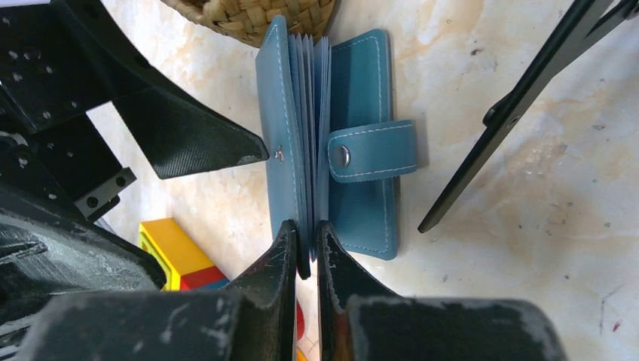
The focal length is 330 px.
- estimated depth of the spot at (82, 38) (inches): 6
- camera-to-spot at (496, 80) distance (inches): 5
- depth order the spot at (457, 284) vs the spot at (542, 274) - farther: spot at (457, 284)
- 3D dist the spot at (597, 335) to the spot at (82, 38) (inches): 10
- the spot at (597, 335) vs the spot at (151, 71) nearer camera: spot at (597, 335)
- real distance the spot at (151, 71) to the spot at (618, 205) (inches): 8
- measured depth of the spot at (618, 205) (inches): 4
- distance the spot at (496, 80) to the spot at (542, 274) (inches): 3
